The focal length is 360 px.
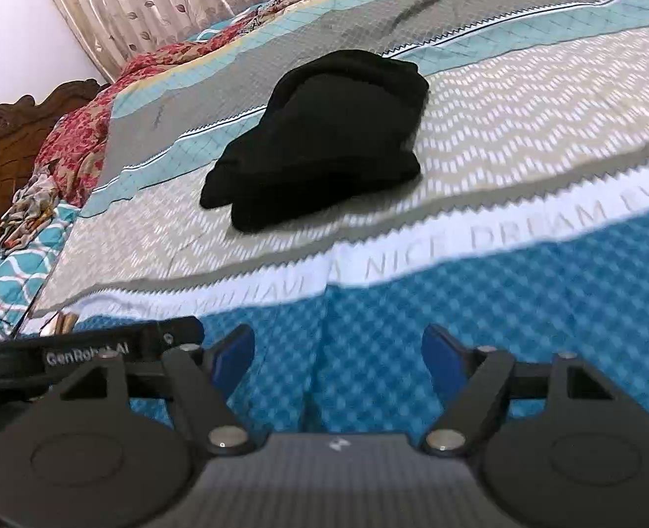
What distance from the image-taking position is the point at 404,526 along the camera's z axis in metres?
0.038

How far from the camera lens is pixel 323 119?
311 millimetres

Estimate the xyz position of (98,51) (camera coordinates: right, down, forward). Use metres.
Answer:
(-1.025, -0.928, 1.211)

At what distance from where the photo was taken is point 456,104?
32.9 centimetres

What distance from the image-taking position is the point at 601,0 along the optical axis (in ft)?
0.989

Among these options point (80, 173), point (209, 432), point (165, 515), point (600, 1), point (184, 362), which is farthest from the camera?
point (80, 173)

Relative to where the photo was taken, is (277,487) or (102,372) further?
(102,372)

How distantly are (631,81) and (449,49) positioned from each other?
0.879 feet

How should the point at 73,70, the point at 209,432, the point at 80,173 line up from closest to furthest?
the point at 209,432 < the point at 80,173 < the point at 73,70

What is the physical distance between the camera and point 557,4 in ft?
1.119

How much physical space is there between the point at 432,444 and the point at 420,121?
0.337 m

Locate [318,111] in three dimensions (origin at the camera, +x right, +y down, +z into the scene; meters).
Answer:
(-0.007, -0.141, 0.320)

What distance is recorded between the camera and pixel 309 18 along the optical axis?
2.054 ft

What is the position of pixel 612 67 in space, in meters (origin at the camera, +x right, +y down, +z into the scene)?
(0.291, -0.193, 0.244)

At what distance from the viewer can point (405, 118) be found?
1.057 feet

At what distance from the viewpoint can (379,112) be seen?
308mm

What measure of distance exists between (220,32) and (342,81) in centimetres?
100.5

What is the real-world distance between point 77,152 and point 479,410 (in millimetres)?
1133

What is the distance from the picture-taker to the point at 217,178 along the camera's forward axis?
372mm

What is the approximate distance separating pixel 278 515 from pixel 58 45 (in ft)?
5.773

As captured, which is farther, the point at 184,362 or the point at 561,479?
the point at 184,362
